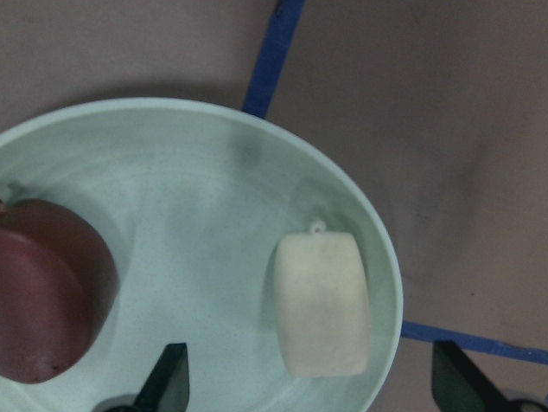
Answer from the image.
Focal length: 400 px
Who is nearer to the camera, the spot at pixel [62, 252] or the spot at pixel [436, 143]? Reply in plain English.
Of the spot at pixel [436, 143] and the spot at pixel [62, 252], the one nearer the lens is the spot at pixel [62, 252].
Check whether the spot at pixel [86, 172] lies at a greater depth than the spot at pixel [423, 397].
No.
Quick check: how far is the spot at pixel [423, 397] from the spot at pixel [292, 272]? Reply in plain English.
Measured in 3D, the distance from the spot at pixel [423, 397] to the spot at pixel [292, 272] is 14.5 centimeters.
